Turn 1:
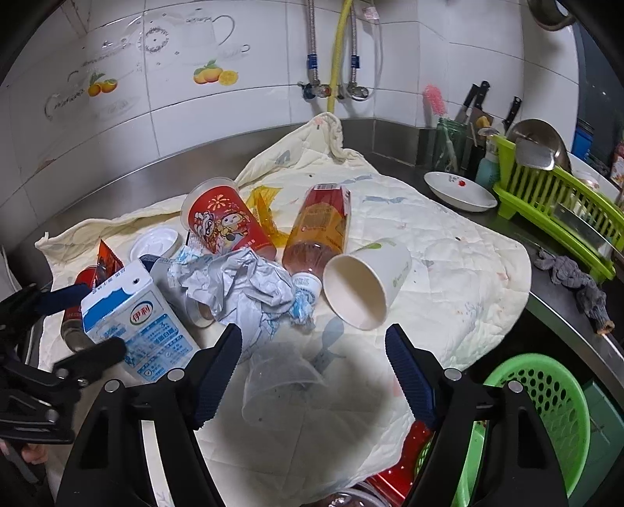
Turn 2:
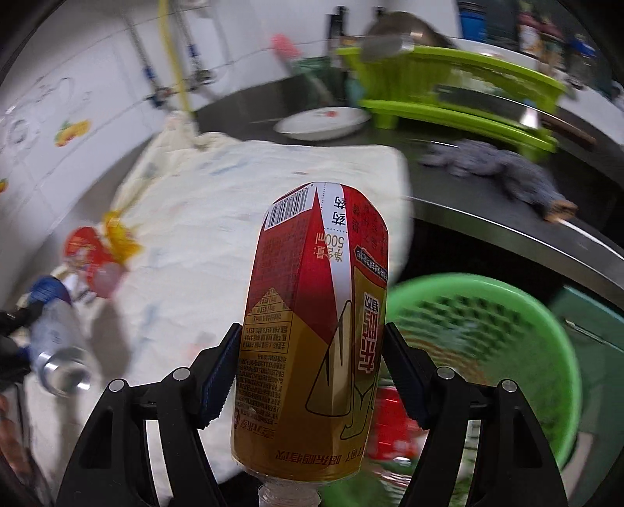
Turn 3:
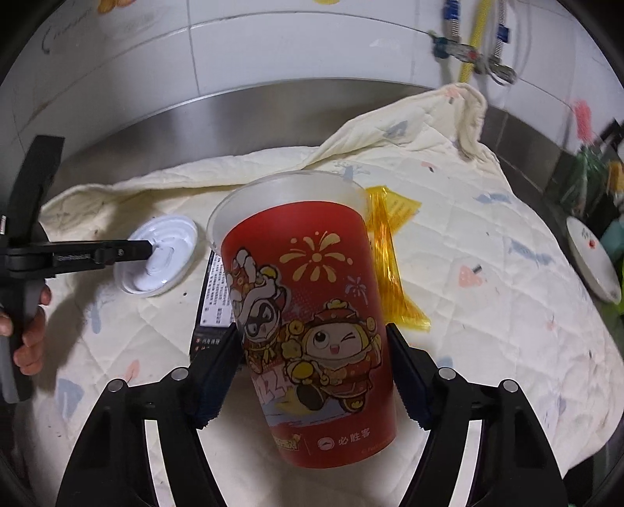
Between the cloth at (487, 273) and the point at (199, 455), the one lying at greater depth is the cloth at (487, 273).
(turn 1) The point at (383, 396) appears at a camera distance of 17.5cm.
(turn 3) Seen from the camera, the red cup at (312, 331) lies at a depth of 7.9cm.
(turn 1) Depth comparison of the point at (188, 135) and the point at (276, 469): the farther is the point at (188, 135).
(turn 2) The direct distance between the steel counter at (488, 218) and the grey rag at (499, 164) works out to 9.8cm.
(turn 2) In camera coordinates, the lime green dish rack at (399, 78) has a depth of 30.3cm.
